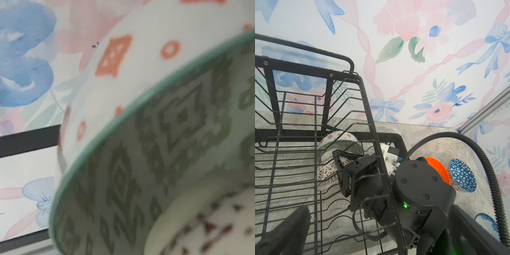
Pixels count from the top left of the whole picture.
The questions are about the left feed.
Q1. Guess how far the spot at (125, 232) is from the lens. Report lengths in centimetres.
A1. 13.3 centimetres

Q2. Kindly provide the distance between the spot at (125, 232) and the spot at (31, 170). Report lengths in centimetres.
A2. 30.7 centimetres

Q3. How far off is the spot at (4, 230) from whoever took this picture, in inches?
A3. 20.1 inches

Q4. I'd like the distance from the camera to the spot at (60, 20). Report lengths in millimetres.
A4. 277 millimetres

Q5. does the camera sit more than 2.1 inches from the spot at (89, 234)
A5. Yes

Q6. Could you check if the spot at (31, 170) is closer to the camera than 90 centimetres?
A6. Yes

